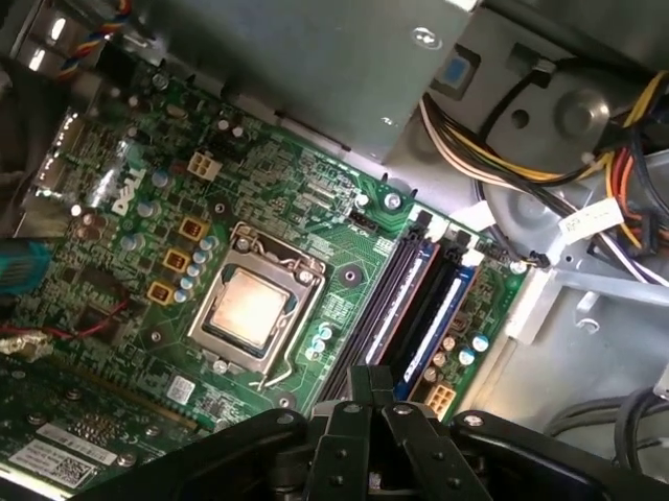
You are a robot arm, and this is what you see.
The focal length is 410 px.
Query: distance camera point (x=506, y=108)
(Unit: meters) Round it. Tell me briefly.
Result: That's 0.21 m.
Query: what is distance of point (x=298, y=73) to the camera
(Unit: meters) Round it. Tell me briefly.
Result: 0.14 m.
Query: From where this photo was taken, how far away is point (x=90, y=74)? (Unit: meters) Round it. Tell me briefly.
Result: That's 0.18 m.
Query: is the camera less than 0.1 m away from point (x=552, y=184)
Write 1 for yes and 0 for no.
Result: 0
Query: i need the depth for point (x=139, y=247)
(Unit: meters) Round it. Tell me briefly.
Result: I'd say 0.21 m.
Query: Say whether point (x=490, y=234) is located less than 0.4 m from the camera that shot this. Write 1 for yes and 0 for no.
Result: 1
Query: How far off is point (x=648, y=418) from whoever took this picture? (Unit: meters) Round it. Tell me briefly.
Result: 0.22 m from the camera.
